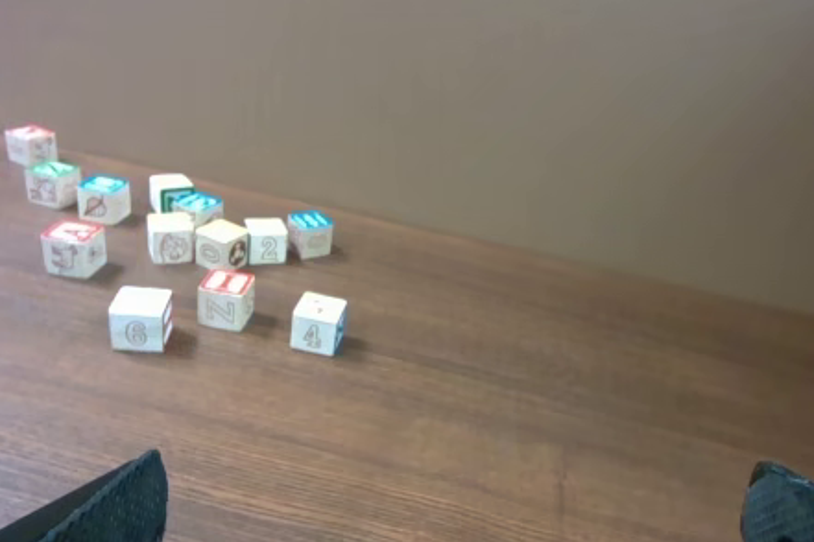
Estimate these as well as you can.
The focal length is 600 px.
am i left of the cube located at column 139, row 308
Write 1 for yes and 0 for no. 0
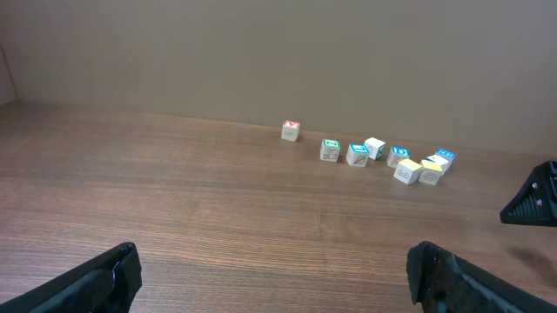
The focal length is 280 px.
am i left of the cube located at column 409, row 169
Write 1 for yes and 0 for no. 1
